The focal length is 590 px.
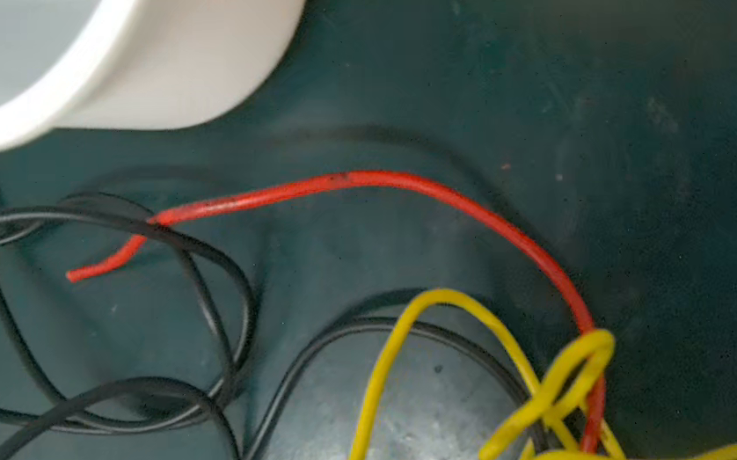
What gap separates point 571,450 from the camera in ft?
0.406

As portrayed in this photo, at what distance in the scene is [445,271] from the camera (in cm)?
14.4

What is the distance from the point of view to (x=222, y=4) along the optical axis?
116mm

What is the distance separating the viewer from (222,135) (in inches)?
6.63

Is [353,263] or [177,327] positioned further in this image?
[177,327]

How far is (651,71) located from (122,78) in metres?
0.105

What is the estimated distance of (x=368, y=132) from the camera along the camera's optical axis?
150 mm

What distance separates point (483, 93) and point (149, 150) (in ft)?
0.325

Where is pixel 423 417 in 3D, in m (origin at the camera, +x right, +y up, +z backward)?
(0.014, -0.043, -0.147)

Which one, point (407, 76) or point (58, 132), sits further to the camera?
point (58, 132)

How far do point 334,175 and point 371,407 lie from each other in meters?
0.054

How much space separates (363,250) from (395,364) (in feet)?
0.092

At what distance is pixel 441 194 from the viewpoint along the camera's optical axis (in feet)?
0.463

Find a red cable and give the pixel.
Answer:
(372,178)

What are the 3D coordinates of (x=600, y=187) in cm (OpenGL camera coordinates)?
(5.2, 0.9, -12.8)

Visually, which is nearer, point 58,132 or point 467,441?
point 467,441

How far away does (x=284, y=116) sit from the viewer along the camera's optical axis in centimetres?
16.0

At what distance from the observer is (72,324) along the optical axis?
193mm
